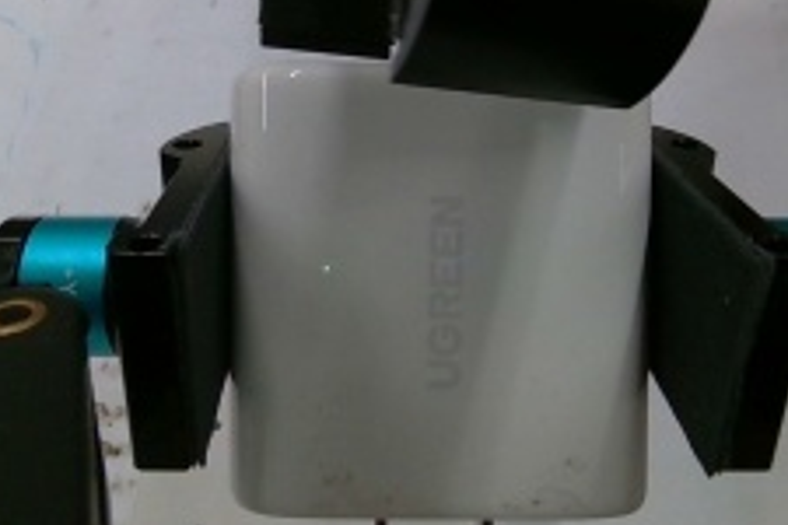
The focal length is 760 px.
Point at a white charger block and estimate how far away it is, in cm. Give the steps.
Pixel: (439, 211)
Endpoints: (441, 92), (441, 516)
Apparent size = 516 - 92 = 424 px
Actual size ≈ 4.2 cm
Depth = focal length × actual size / apparent size = 760 × 4.2 / 424 = 7.5 cm
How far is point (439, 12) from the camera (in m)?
0.074
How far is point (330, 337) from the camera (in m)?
0.074
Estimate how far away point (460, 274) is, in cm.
7.4
